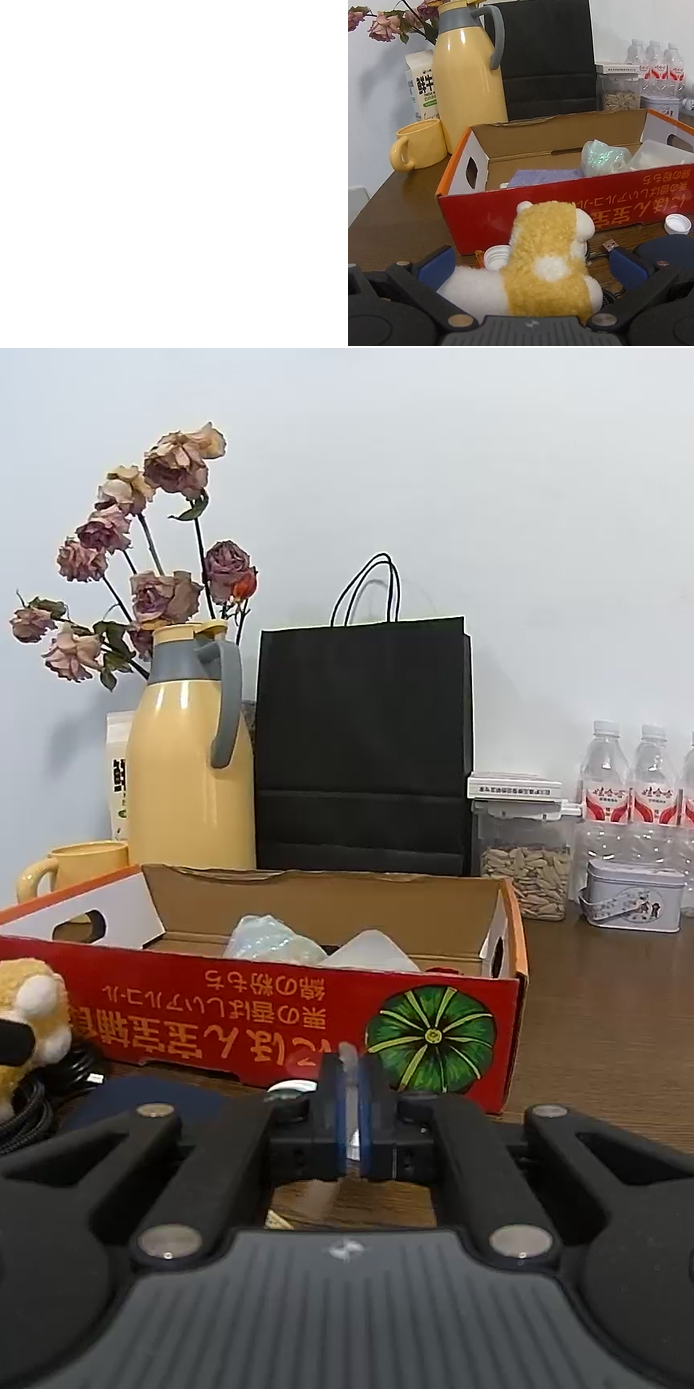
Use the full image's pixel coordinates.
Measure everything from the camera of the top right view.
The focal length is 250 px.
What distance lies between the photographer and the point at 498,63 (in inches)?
16.38

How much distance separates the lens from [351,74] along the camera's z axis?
2.037 feet

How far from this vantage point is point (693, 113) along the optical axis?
0.619m

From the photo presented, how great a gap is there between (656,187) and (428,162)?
1.304 feet

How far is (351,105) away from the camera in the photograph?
0.668 m

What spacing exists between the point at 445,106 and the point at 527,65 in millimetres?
226

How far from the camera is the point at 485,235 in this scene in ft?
0.706

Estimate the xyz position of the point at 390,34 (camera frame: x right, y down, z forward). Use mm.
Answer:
(-270, -290, 396)

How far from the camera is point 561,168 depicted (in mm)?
377

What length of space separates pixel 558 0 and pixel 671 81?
15.72 inches

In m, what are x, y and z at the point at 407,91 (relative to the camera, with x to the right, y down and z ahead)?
(-0.345, -0.250, 0.663)

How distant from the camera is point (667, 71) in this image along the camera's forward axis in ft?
1.914

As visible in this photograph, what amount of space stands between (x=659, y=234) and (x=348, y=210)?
1.068 metres

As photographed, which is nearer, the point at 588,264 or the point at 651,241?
the point at 651,241

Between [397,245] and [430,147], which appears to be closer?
[397,245]

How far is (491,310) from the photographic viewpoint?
0.116m

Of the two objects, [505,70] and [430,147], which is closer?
[430,147]
